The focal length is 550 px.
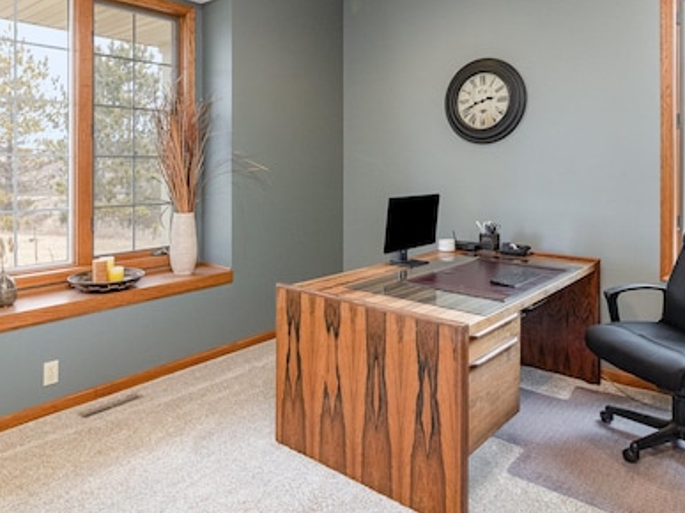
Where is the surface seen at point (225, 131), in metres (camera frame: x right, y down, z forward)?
(-0.78, -0.84, 3.60)

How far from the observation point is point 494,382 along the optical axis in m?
2.26

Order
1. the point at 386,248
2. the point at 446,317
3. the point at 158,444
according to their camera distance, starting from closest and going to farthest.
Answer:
the point at 446,317 < the point at 158,444 < the point at 386,248

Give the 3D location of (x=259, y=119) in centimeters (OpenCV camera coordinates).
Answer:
(-58, -96, 373)

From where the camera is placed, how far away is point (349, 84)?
431 cm

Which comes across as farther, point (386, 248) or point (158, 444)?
point (386, 248)

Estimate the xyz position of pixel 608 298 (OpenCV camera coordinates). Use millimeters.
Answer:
(1319, 198, 2786)

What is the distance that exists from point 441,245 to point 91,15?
2551mm

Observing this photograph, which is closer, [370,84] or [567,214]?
[567,214]

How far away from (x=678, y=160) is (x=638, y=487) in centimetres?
176

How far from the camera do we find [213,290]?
360 centimetres

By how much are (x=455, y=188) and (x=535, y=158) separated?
593 mm

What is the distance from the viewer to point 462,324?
191cm

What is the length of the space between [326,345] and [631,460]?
1.39 m

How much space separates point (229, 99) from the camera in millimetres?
3551

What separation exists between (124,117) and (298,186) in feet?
4.27

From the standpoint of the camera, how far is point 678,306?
105 inches

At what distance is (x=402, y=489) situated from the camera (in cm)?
215

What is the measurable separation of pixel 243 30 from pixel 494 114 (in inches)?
69.3

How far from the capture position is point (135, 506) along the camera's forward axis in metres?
2.12

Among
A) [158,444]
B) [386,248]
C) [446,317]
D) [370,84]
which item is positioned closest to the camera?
[446,317]

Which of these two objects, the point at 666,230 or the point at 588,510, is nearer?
the point at 588,510

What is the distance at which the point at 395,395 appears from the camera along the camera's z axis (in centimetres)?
211
